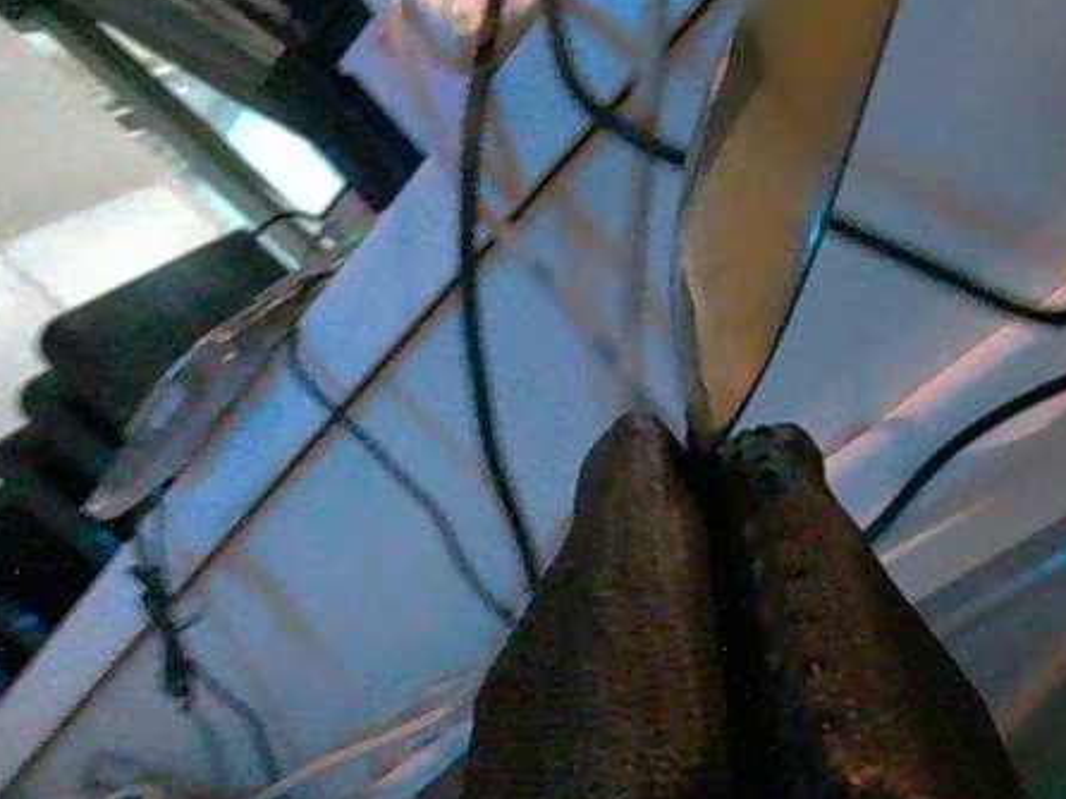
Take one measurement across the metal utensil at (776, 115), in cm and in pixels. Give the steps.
True size ~ 1.4 cm
Edges: (716, 96), (851, 139)
Size in pixels = sqrt((851 - 716)**2 + (139 - 96)**2) = 142 px
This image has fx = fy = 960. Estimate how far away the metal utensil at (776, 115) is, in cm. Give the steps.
Distance from the camera = focal length * true size / size in pixels = 960 * 1.4 / 142 = 9.5 cm
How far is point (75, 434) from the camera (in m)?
0.520
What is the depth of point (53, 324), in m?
0.493
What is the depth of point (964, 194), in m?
0.319
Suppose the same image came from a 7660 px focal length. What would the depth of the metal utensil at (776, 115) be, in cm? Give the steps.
Distance from the camera = focal length * true size / size in pixels = 7660 * 1.4 / 142 = 75.5 cm
